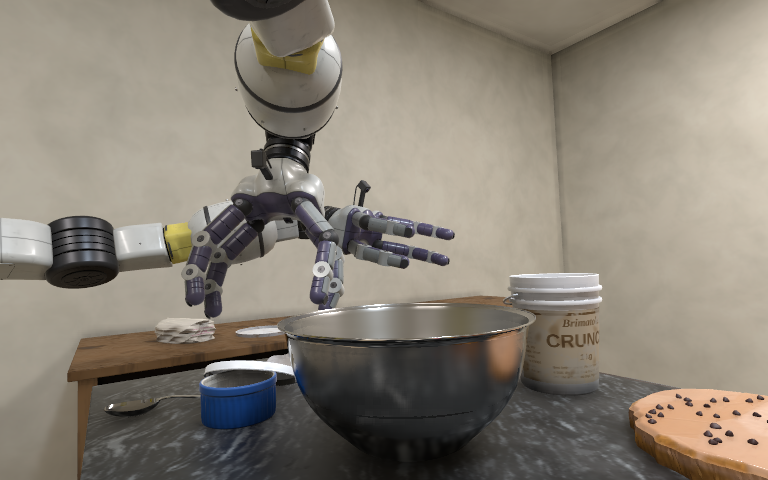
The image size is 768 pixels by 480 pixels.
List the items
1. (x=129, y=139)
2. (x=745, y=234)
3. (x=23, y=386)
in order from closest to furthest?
1. (x=23, y=386)
2. (x=129, y=139)
3. (x=745, y=234)

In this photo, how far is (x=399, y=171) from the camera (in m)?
2.375

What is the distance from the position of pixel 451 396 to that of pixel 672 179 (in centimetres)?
290.7

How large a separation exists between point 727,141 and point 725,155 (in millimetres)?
79

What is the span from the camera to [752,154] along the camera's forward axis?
2.265m

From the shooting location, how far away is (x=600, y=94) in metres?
2.962

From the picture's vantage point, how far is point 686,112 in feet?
8.277

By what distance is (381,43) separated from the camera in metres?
2.364

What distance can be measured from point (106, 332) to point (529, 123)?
2.889 meters

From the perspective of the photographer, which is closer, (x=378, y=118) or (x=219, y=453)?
(x=219, y=453)

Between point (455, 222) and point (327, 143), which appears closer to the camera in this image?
point (327, 143)

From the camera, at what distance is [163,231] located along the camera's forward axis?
2.937 ft

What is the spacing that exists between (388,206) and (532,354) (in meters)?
1.800

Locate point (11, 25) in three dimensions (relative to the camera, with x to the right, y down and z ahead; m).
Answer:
(-1.317, -0.758, 1.461)

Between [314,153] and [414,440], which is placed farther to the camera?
[314,153]

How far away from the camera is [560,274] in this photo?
2.104ft

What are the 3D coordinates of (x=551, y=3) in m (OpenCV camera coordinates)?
(1.062, -1.499, 2.619)

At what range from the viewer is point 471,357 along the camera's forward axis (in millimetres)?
322

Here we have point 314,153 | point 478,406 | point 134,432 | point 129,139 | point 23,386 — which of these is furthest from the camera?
point 314,153

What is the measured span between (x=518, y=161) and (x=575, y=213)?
617 mm

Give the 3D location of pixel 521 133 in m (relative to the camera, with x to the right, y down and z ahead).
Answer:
(1.005, -0.779, 3.020)

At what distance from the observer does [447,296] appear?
251.7 cm

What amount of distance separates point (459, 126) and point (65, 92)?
202.9cm
